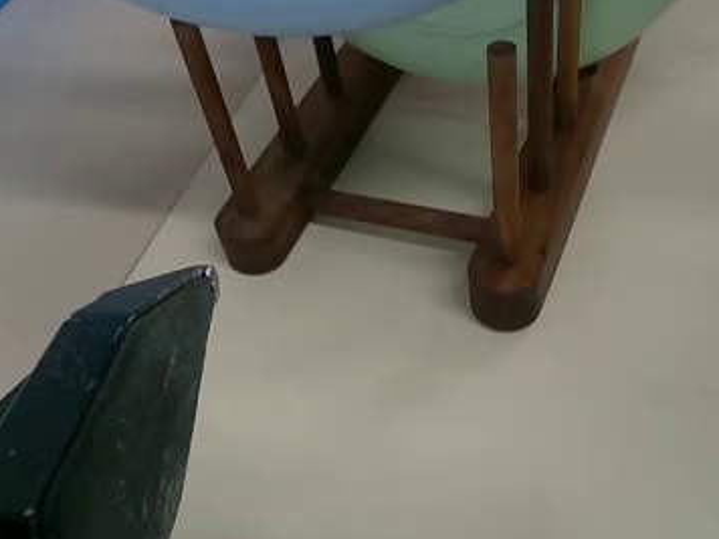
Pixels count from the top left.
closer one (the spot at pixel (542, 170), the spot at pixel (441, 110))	spot at pixel (542, 170)
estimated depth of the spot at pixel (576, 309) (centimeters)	25.5
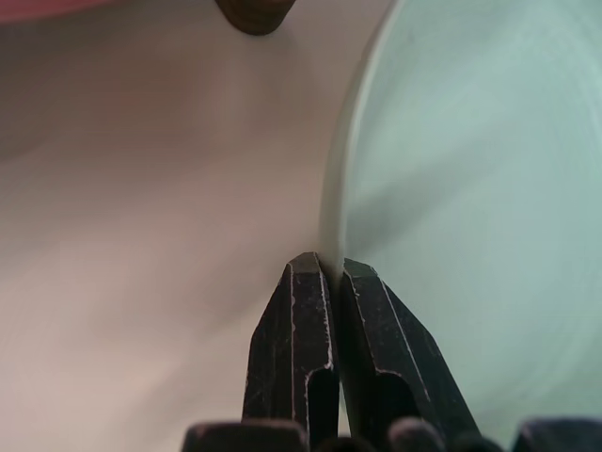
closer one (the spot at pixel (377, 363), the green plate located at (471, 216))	spot at pixel (377, 363)
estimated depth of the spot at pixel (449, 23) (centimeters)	11.0
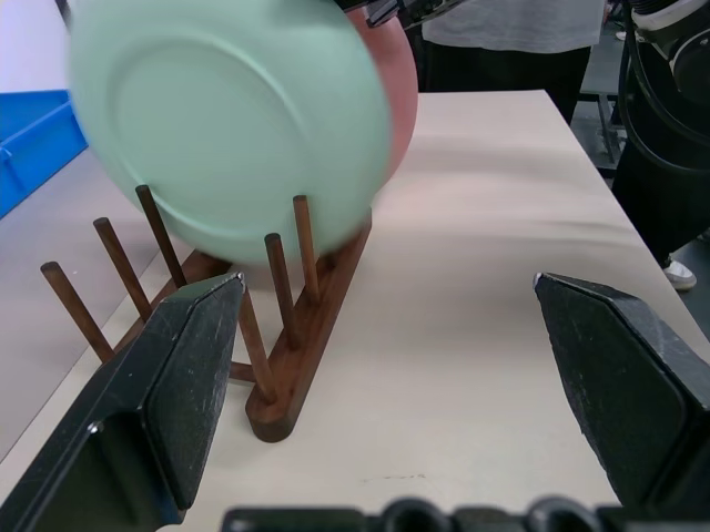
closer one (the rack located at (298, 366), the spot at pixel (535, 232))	rack located at (298, 366)
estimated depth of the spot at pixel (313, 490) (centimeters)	21.1
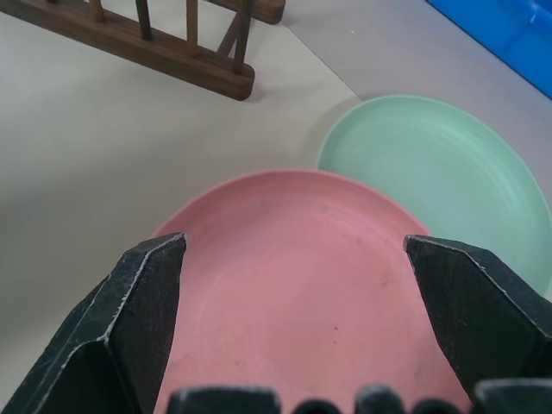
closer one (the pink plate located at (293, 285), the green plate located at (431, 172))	pink plate
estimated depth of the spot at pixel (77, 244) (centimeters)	21.4
